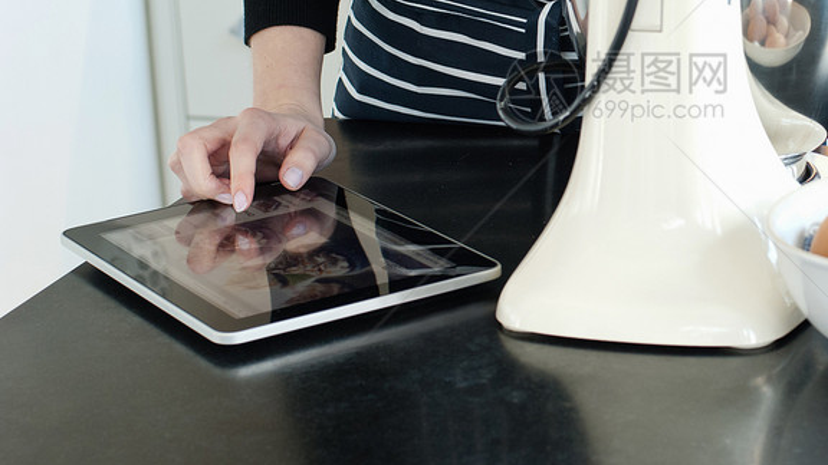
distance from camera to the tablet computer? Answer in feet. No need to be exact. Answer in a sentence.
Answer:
Measured from the camera, the tablet computer is 5 ft away.
